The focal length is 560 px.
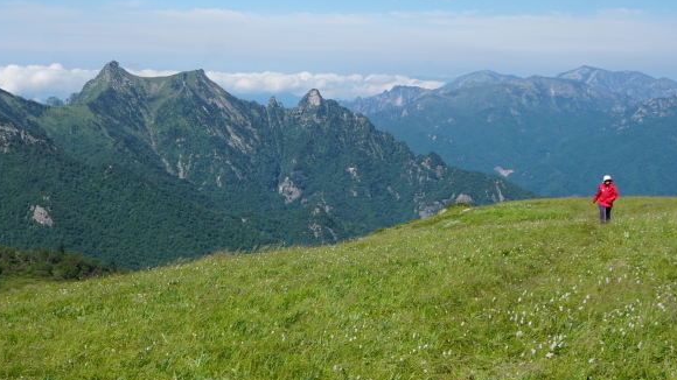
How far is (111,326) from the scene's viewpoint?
50.0 ft

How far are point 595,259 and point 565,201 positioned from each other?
33901 mm

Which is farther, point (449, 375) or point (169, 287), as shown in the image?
point (169, 287)

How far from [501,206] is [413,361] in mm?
41474

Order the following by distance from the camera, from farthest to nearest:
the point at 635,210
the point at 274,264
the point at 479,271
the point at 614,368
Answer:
the point at 635,210, the point at 274,264, the point at 479,271, the point at 614,368

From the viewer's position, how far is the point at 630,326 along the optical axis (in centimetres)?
1280

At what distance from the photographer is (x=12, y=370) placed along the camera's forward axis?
12528mm

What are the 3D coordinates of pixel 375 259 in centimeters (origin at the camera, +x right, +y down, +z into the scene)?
(132, 273, 2273)

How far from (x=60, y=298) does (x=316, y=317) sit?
1049 cm

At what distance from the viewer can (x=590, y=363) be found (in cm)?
1146

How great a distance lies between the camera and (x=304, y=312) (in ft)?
51.7

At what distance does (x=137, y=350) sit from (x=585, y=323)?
10.3 metres

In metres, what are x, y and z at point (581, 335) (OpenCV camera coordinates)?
(4.96, 2.98, 12.66)

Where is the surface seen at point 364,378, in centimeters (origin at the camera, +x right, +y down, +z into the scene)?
(44, 375, 1168)

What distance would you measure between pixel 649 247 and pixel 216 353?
52.8 feet

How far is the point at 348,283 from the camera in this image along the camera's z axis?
18.4 metres

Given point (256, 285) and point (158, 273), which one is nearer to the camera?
point (256, 285)

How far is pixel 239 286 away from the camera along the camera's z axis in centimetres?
1937

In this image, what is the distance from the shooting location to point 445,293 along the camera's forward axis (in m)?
16.2

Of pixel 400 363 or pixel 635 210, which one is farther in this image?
pixel 635 210

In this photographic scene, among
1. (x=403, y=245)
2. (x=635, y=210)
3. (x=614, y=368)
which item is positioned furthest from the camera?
(x=635, y=210)

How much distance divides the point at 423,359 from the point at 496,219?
1318 inches

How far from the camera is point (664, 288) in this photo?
51.7 feet
